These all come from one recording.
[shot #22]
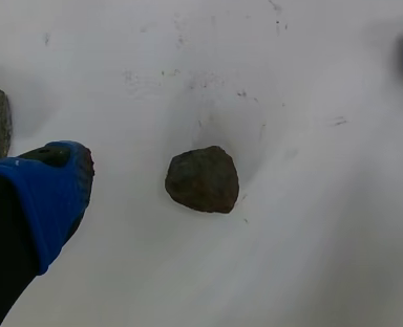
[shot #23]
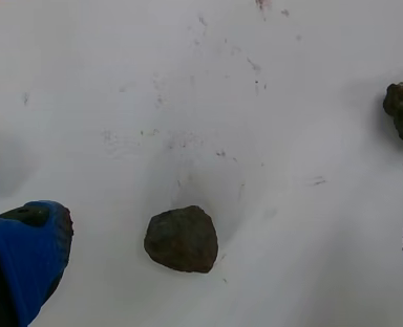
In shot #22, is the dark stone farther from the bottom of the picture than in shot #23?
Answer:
yes
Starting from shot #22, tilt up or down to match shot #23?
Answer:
up
